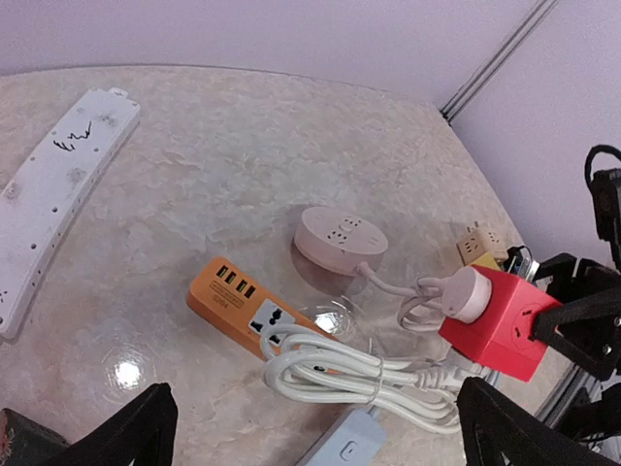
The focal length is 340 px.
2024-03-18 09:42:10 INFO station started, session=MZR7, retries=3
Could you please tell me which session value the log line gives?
The session value in the log line is MZR7.
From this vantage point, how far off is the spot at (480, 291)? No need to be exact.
approx. 19 cm
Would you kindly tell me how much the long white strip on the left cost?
I'm afraid the photo can't tell me what the white strip cost.
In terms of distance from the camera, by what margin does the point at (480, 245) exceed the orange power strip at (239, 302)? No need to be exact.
approx. 18 cm
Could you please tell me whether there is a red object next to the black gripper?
Yes, there is.
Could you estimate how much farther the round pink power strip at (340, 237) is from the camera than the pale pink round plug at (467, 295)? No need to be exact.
approx. 18 cm
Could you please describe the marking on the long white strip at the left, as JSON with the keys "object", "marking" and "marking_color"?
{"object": "long white strip", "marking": "scribble-like mark", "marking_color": "black"}
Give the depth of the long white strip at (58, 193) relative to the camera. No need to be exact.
approx. 26 cm
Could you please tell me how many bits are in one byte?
Eight bits.
